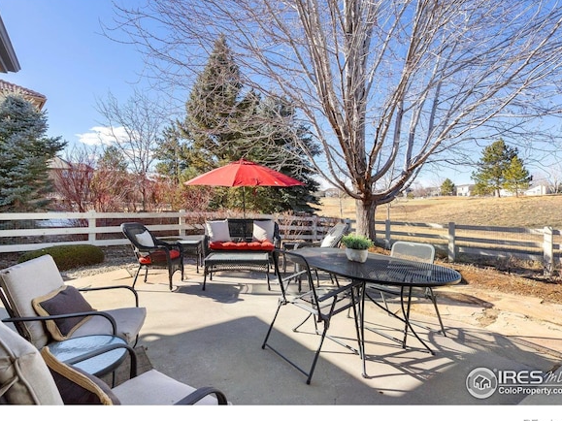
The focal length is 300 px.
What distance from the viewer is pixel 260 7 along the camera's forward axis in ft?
11.0

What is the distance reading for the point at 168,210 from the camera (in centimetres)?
920

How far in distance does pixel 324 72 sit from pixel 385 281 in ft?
9.86

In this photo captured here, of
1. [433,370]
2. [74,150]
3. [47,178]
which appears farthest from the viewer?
[74,150]

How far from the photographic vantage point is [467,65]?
4.02m

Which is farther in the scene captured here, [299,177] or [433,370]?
[299,177]

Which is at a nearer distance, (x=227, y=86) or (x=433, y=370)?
(x=433, y=370)

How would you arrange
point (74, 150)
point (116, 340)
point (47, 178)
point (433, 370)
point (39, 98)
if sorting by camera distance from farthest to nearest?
point (39, 98), point (74, 150), point (47, 178), point (433, 370), point (116, 340)

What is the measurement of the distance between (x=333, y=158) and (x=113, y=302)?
3.92 metres

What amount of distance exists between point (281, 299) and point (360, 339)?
0.75 m

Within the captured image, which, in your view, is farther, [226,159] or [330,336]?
[226,159]

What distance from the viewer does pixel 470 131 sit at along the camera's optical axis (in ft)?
14.5

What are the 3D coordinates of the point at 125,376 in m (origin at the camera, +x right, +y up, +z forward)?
(-1.08, -1.16, 2.06)

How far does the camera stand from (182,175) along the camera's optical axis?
1102cm

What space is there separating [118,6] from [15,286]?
9.62ft

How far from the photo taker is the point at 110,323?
7.17ft

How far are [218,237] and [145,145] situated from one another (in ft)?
30.4

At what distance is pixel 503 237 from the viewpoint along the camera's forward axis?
11.4m

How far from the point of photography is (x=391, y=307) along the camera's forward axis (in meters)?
3.68

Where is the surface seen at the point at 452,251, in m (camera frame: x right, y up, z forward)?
(3.86, -0.93, 6.84)

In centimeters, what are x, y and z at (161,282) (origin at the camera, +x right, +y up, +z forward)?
(-187, -113, 464)

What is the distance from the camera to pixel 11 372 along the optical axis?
866mm

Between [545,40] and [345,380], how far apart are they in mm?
4311
